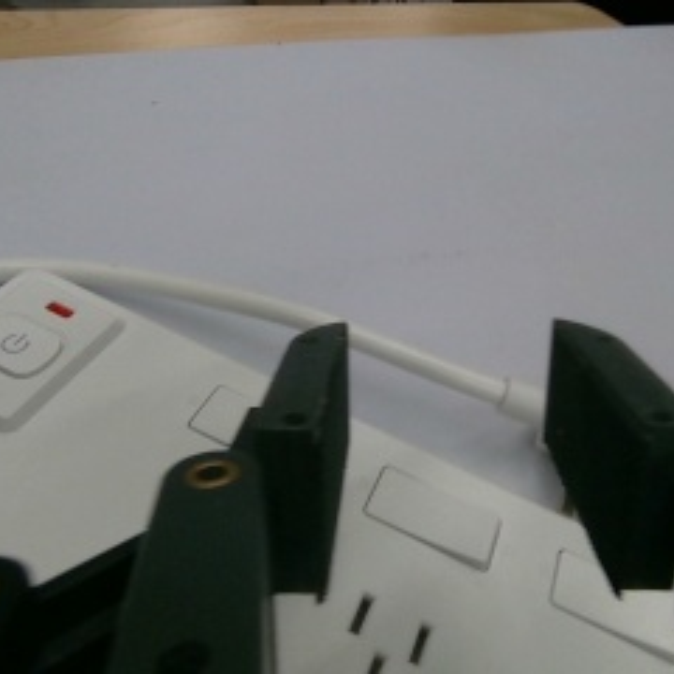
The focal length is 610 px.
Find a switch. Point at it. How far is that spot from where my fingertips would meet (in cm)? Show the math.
Where the fingertips would meet: at (440, 377), depth: about 11.4 cm
Switch: at (447, 523), depth: about 13.4 cm
Forward = object depth - fingertip depth = 13.4 - 11.4 = 2.0 cm
Right of the fingertips: about 0.4 cm
Down from the fingertips: about 3.3 cm
Total distance = sqrt(forward^2 + right^2 + down^2) = sqrt(2.0^2 + 0.4^2 + 3.3^2) = 3.9 cm
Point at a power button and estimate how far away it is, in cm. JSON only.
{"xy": [18, 346], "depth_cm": 13.8}
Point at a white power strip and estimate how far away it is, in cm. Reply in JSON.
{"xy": [1, 447], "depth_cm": 12.5}
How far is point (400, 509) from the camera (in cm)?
13.4
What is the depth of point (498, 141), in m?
0.31
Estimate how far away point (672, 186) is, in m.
0.32
